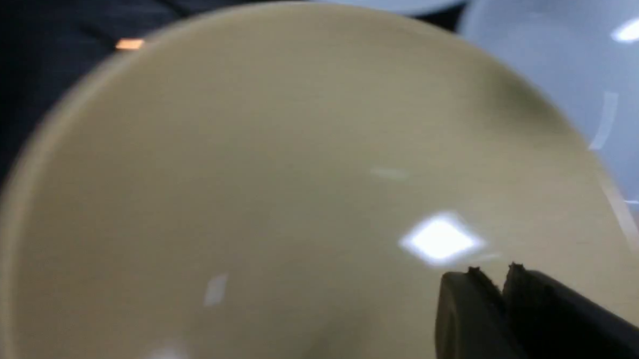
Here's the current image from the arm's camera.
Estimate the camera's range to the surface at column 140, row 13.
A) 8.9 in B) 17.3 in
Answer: A
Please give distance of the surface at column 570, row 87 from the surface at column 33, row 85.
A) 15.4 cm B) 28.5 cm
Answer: B
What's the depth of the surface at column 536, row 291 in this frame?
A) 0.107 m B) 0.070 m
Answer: A
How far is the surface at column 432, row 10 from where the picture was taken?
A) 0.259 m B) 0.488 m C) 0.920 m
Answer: A
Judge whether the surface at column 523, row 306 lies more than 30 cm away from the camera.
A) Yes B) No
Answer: B
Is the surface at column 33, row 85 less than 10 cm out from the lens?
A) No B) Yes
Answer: A
